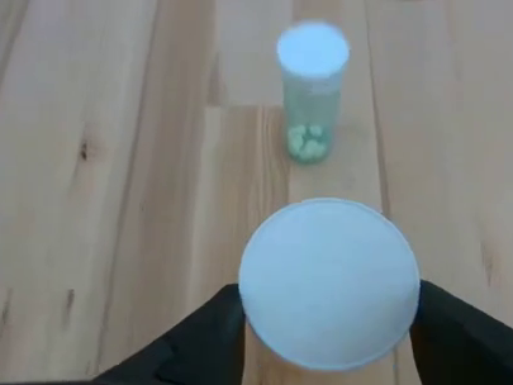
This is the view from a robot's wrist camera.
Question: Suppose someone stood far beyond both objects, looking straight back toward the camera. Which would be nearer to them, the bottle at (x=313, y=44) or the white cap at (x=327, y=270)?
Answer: the bottle

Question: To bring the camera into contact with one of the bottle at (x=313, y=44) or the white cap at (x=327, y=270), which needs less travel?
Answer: the white cap

